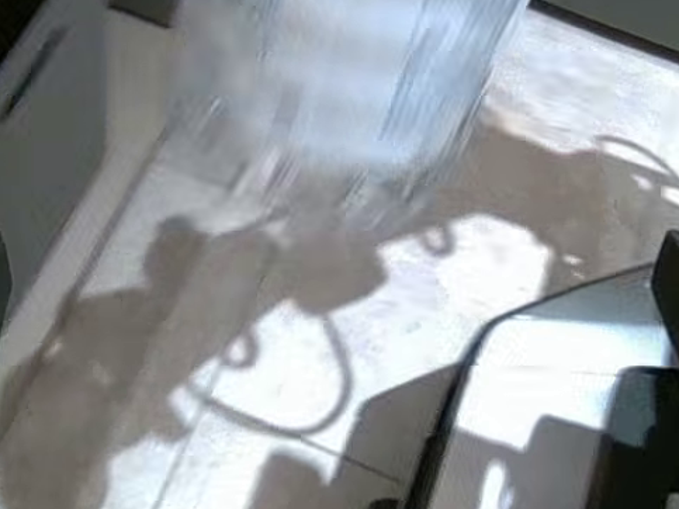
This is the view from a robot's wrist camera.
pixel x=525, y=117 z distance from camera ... 97 cm
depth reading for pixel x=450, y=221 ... 90 cm
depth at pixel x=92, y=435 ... 74 cm
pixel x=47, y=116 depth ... 61 cm
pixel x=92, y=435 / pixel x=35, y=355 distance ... 8 cm
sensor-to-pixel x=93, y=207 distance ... 80 cm
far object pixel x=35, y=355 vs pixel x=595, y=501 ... pixel x=35, y=355
